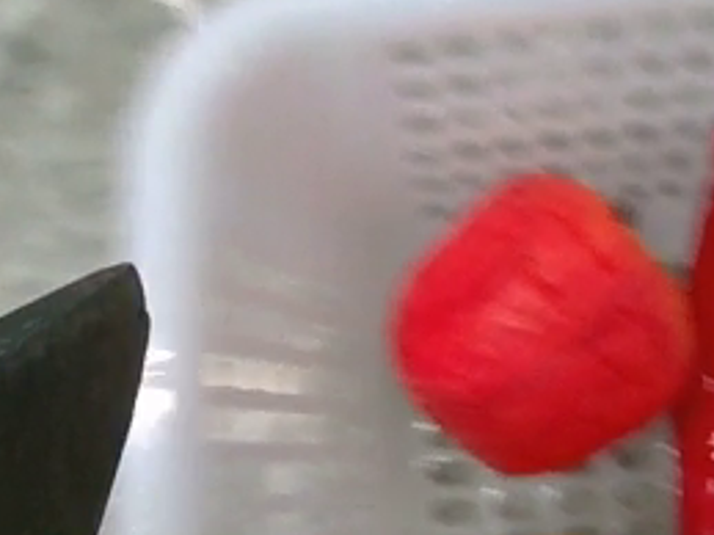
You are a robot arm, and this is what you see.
- Would you say the spot at pixel (133,486) or the spot at pixel (459,379) is farther from the camera? Answer in a sentence.
- Ranking the spot at pixel (133,486) and the spot at pixel (459,379) by depth, the farther comes out as the spot at pixel (459,379).
- Compare the spot at pixel (15,260) with the spot at pixel (263,34): which one is closer to the camera? Answer in a sentence.
- Of the spot at pixel (15,260) and the spot at pixel (263,34), the camera is closer to the spot at pixel (263,34).
- Which of these is closer to the viewer: the spot at pixel (401,517) or the spot at pixel (299,354)? Answer in a sentence.
- Between the spot at pixel (401,517) and the spot at pixel (299,354), the one more in the foreground is the spot at pixel (299,354).
